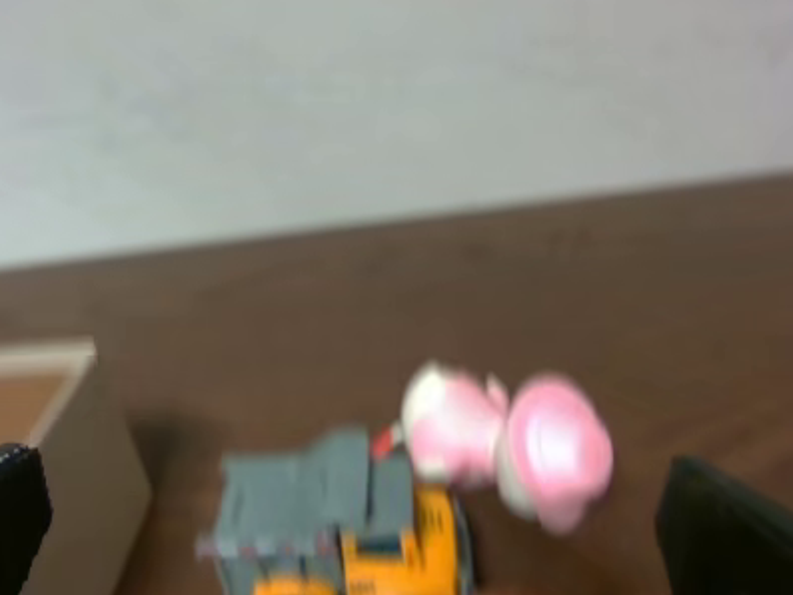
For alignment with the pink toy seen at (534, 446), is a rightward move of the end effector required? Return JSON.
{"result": true}
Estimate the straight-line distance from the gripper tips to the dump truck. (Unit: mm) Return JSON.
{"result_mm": 157}
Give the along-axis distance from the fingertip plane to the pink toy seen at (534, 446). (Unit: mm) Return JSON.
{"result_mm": 152}
